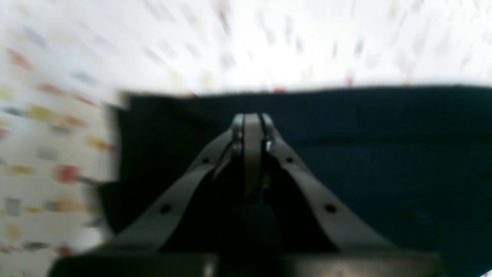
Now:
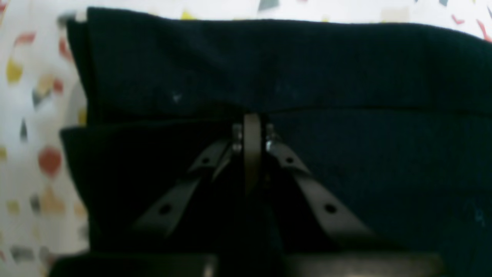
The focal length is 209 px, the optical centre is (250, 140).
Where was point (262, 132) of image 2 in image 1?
on the gripper
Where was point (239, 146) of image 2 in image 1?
on the gripper
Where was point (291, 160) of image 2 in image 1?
on the gripper
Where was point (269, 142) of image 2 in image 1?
on the gripper
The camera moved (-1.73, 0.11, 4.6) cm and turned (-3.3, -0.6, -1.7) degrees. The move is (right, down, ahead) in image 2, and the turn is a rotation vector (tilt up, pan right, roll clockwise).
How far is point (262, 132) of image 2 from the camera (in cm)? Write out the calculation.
Match in image 1: it moves with the camera, so can't triangulate
Estimated depth ≈ 10.3 cm
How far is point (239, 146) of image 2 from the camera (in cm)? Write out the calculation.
Match in image 1: it moves with the camera, so can't triangulate
Estimated depth ≈ 9.8 cm
